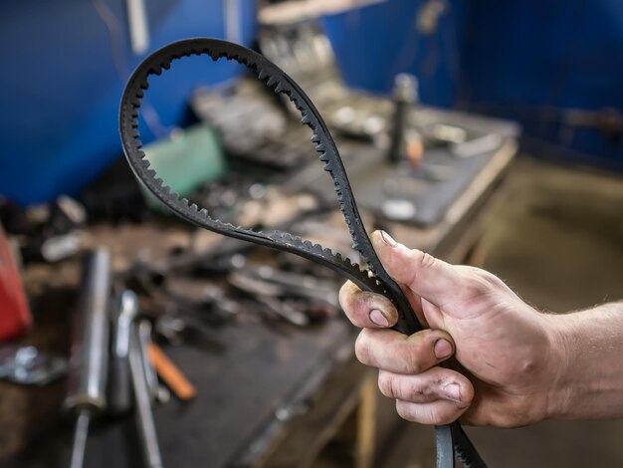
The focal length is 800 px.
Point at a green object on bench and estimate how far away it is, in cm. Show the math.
Position in the image: (185, 161)
Edges: (142, 192), (217, 138)
Size in the image = sqrt((217 - 142)^2 + (192 - 138)^2) = 92 px
True size ≈ 17.0 cm
Distance = focal length * true size / size in the image = 800 * 17.0 / 92 = 147.8 cm
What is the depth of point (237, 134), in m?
1.61
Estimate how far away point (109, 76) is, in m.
1.44
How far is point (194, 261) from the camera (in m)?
1.22
